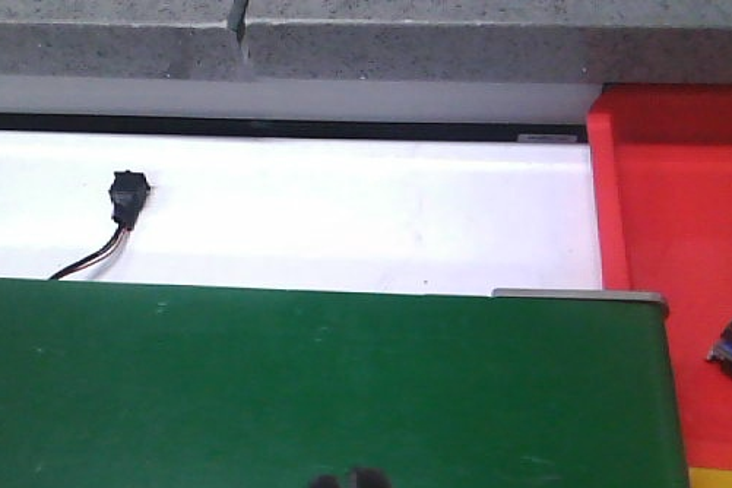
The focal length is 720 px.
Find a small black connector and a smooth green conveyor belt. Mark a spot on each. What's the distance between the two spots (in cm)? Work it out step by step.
Small black connector: at (129, 190), depth ~ 46.7 cm
Smooth green conveyor belt: at (86, 437), depth ~ 31.6 cm
Difference across the image ~ 14.0 cm
Depth difference = 46.7 - 31.6 = 15.1 cm
Total distance = sqrt(difference across the image**2 + depth difference**2) = sqrt(14.0**2 + 15.1**2) = 20.6 cm
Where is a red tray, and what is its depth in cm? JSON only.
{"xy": [703, 168], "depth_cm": 45.5}
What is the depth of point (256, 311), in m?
0.342
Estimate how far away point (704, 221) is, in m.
0.434
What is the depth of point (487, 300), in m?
0.335
